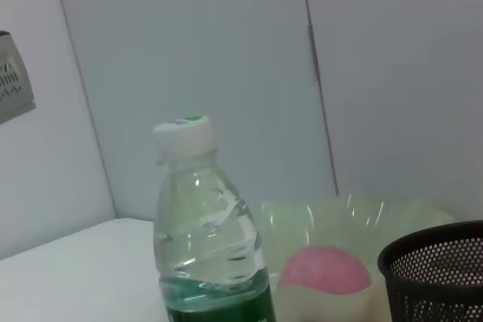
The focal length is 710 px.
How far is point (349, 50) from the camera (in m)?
0.589
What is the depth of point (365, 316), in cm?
46.6
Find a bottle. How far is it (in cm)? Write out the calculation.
Pixel: (207, 249)
Edges: (162, 293), (265, 271)
Size in pixels = sqrt((265 - 162)^2 + (293 - 271)^2) = 105 px
Actual size ≈ 5.6 cm
Depth = focal length * actual size / size in pixels = 710 * 5.6 / 105 = 37.9 cm
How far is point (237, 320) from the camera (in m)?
0.370
